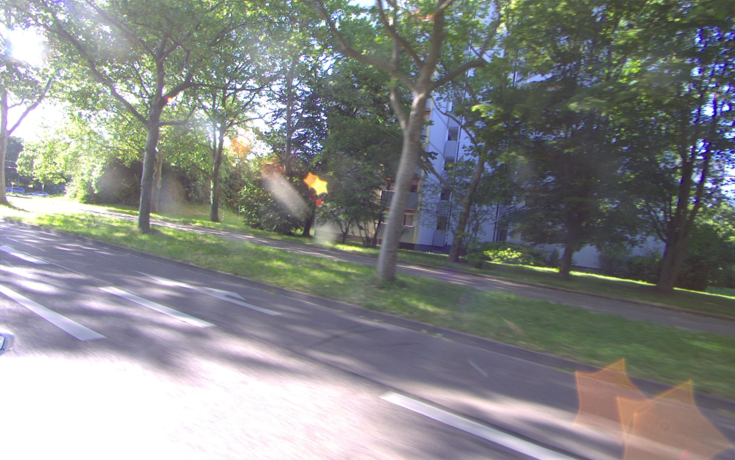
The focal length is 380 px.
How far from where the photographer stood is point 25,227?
17.3m

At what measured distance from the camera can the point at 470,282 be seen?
509 inches

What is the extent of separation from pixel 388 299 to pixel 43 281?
659 cm

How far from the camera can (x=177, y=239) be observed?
15617 mm

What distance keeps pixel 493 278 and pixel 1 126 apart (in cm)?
3295

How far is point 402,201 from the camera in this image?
9203mm

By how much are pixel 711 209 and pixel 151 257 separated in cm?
2554

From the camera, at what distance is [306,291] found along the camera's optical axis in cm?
868

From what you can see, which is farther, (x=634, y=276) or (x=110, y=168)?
(x=110, y=168)

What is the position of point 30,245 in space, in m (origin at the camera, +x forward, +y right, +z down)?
(11.51, -10.33, 0.16)

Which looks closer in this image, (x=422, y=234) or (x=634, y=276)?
(x=634, y=276)

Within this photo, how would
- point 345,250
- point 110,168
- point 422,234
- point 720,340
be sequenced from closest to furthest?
point 720,340 → point 345,250 → point 422,234 → point 110,168

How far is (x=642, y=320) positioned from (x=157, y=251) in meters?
14.2

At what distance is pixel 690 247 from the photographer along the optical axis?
20.4 meters

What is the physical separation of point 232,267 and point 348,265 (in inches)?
148

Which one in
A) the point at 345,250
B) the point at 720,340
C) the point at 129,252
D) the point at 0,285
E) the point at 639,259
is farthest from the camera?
the point at 639,259

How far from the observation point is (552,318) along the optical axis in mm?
8014

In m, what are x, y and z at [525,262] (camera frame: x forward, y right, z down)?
(27.35, 11.30, 1.56)

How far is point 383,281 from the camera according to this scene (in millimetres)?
9397

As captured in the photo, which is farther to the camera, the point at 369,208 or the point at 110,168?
the point at 110,168

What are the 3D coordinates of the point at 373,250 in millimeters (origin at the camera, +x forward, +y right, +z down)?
(19047, 212, 519)

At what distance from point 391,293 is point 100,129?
33.9 m

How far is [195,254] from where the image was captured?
41.3 ft
